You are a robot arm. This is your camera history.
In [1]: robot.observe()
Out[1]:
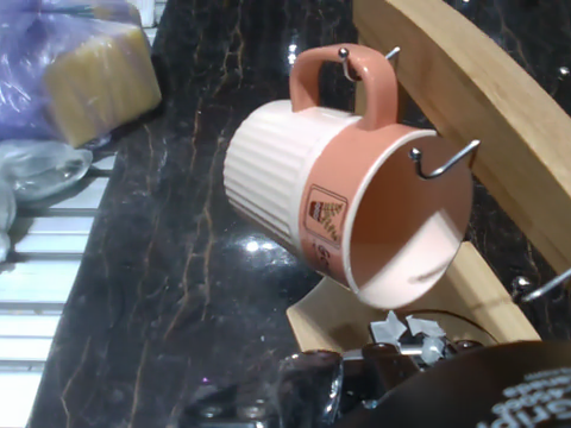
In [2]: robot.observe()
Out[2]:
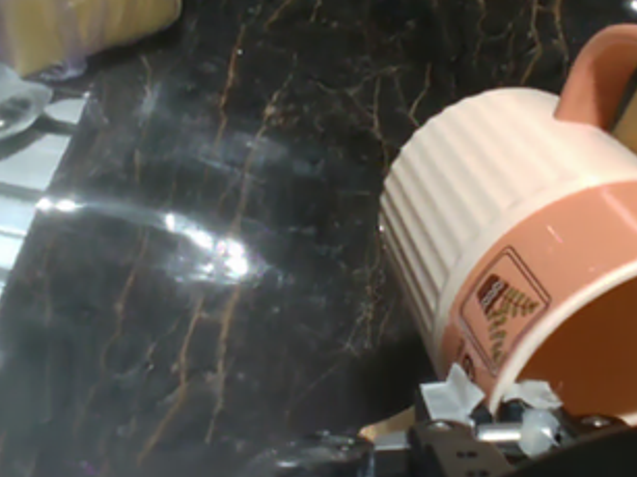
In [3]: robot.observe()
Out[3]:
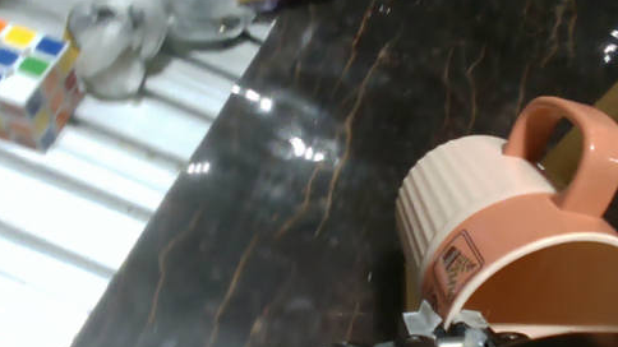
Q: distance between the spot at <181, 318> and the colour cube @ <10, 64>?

178 mm

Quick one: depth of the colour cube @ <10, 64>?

350 mm

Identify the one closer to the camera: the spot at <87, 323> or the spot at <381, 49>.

the spot at <87, 323>

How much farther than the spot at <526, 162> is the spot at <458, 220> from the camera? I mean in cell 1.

89 mm

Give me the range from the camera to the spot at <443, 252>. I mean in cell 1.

266 mm

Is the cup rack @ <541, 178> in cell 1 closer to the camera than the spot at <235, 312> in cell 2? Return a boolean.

true

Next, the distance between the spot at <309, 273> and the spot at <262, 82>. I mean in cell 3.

157 mm

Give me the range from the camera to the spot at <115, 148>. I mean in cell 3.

396 mm

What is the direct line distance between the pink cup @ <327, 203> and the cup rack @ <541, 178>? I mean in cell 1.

84 mm

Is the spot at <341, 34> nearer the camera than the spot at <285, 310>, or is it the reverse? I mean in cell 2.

the spot at <285, 310>

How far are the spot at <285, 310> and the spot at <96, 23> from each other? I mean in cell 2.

166 mm

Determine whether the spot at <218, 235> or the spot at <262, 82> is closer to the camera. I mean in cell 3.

the spot at <218, 235>

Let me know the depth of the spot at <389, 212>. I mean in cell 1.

288 mm

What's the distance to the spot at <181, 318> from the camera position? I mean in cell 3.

343 mm

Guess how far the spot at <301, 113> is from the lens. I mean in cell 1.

269 mm

